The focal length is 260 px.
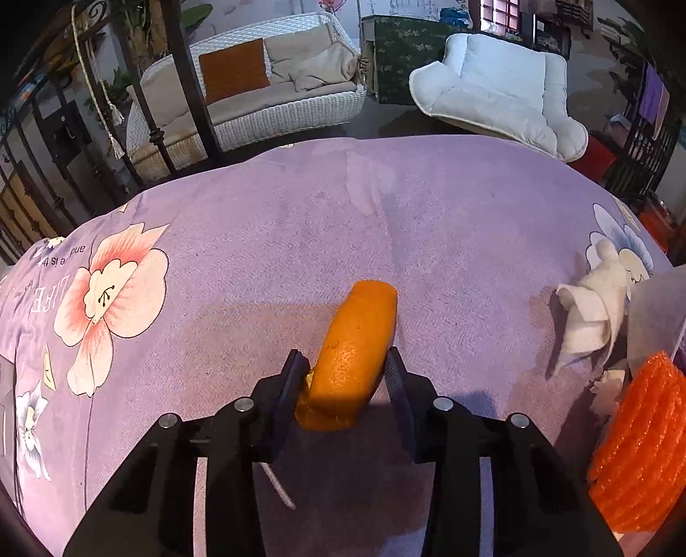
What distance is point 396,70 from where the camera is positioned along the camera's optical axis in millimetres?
1348

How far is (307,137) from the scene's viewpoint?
1.023m

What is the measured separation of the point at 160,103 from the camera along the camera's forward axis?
2.854 ft

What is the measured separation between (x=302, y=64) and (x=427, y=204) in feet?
4.120

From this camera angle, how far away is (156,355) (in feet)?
0.390

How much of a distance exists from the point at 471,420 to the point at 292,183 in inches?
6.80

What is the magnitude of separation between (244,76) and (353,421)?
154.7 cm

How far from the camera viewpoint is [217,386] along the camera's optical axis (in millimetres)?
111

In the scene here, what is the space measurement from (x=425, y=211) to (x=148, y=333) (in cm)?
18.6

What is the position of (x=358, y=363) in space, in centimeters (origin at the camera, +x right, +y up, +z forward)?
(0.6, -3.0, 10.0)

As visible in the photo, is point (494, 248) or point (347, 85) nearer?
point (494, 248)

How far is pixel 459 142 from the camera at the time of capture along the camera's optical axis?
186 mm

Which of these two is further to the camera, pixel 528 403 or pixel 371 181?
pixel 371 181

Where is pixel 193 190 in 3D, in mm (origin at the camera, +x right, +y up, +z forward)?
(-130, 84, 189)

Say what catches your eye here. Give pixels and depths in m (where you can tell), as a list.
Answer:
- crumpled white tissue (596, 309)
- red foam net (639, 446)
- bench (429, 223): 0.149 m

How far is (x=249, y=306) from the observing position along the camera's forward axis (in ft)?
0.433

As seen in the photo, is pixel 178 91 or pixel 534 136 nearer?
pixel 534 136

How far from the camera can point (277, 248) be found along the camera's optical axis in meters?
0.148
